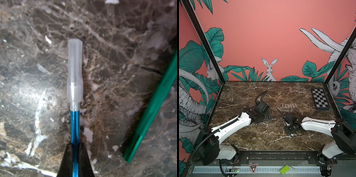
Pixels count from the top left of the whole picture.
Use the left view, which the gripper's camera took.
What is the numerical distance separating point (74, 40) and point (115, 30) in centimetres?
3.0

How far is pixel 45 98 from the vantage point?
83 mm

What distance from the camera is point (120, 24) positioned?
2.94 inches

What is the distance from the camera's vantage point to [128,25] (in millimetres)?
75

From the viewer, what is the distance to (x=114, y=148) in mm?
98

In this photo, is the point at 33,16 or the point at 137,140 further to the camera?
the point at 137,140

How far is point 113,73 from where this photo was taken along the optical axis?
8.2 cm

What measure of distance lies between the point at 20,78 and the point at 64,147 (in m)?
0.07

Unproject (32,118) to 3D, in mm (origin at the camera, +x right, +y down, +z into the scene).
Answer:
(-53, 26, 86)

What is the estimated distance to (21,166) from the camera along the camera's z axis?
0.321 feet

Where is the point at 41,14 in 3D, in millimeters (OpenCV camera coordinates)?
(-34, -50, 69)

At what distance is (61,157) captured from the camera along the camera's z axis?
3.84 inches

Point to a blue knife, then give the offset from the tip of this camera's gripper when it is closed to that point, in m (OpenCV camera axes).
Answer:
(75, 122), offset (0.002, -0.026, -0.012)

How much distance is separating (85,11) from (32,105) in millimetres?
82

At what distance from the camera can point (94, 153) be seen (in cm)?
9.8

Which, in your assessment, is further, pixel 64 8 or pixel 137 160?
pixel 137 160

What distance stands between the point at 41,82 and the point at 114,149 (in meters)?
0.09
